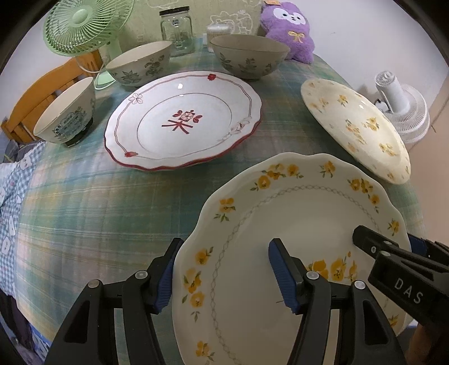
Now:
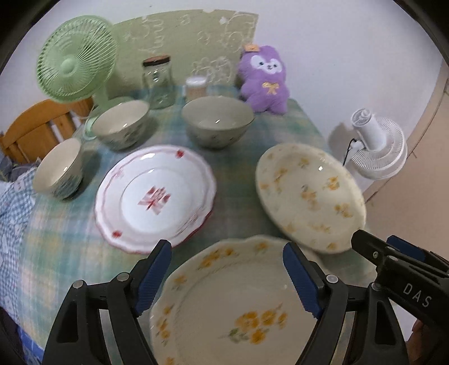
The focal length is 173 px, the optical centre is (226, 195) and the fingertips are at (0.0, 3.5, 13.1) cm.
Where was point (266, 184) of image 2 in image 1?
[315, 104]
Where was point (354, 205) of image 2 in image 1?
[397, 146]
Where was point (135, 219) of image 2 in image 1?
[158, 139]
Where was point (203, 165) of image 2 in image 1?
[241, 84]
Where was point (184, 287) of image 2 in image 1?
[233, 217]
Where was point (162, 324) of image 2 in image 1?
[194, 282]
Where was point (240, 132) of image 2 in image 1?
[277, 58]
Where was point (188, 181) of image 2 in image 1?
[224, 100]
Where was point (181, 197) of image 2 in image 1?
[217, 115]
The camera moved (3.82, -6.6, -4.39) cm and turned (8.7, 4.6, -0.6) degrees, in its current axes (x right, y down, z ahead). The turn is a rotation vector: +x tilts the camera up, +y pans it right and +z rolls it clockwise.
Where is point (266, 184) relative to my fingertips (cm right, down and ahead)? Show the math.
Same point in image 1: (315, 104)
Lens distortion: too large to triangulate
Depth ≈ 23.3 cm
Right of the camera ≈ 5.6 cm
Down from the camera ≈ -1.6 cm
Offset = (right, down, depth) - fingertips = (5.6, -1.6, 23.3) - (0.0, 3.5, 13.1) = (5.6, -5.1, 10.2) cm
Between the fingers? no
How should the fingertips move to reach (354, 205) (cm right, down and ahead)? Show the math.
Same point in image 1: (397, 146)
Lens distortion: too large to triangulate
Depth ≈ 23.5 cm
Right of the camera ≈ 21.9 cm
Down from the camera ≈ 1.6 cm
Offset = (right, down, depth) - fingertips = (21.9, 1.6, 23.5) - (0.0, 3.5, 13.1) = (21.9, -1.9, 10.4) cm
Between the fingers? no
